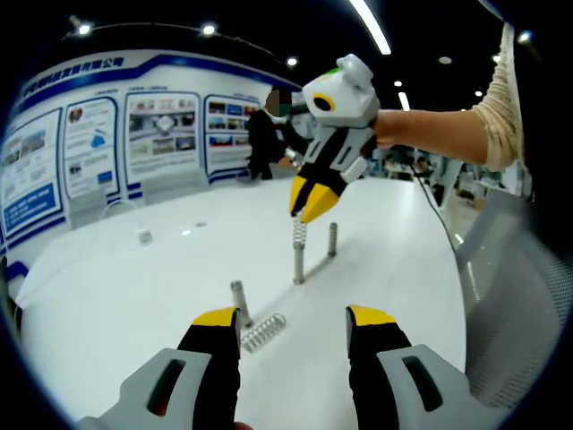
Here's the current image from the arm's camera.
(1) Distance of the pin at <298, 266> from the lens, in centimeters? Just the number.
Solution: 24.5
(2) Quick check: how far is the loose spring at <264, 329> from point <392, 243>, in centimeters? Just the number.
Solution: 31.1
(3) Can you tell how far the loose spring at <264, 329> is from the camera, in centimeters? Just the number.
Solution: 16.8
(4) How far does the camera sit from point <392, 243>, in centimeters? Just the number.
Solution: 35.5
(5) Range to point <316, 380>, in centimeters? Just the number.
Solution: 11.7
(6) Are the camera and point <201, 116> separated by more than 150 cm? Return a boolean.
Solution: true
